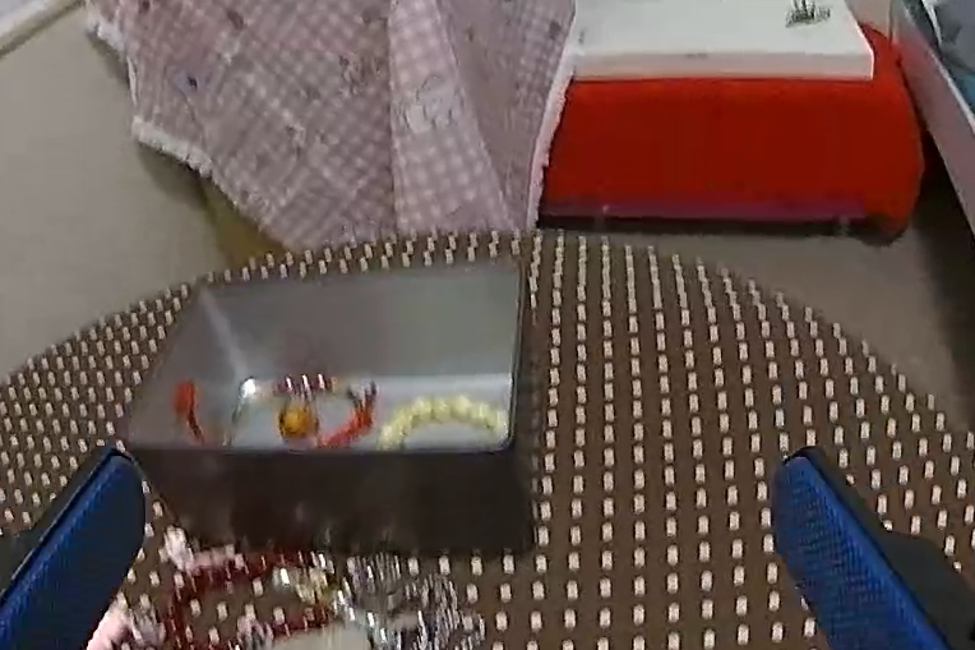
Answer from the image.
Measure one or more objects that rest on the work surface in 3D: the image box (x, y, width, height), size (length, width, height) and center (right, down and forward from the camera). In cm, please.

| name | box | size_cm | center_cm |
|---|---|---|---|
| gray metal box | [121, 261, 414, 295] | [15.1, 10.1, 6.4] | [-5.6, 3.6, 30.7] |

